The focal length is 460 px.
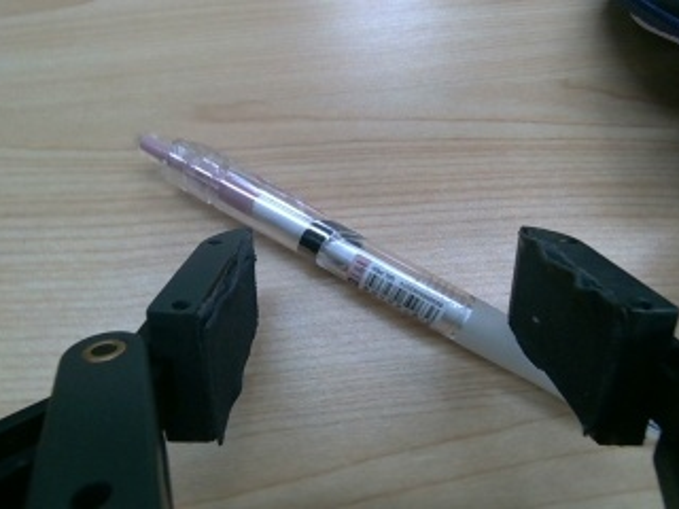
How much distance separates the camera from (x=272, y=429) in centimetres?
10.5

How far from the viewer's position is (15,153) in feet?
0.430

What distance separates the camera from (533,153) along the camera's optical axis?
13.7cm

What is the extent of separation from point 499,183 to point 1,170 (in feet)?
0.465

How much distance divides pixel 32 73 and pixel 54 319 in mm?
82

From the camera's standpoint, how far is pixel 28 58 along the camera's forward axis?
0.474 feet

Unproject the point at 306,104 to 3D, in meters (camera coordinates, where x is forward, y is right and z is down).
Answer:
(0.141, -0.010, -0.046)

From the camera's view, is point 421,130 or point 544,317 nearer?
point 544,317

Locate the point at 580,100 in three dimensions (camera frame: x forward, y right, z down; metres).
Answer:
(0.146, 0.077, -0.049)

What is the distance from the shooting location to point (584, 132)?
141 mm

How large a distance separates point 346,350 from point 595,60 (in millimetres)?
128

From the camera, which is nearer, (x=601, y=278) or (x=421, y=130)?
(x=601, y=278)

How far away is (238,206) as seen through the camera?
0.393 ft

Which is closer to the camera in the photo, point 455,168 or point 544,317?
point 544,317

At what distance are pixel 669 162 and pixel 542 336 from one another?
94 millimetres

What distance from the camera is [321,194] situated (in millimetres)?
129

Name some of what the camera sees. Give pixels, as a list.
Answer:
- clear pen (315, 238)

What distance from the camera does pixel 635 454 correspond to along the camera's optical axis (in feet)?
0.347
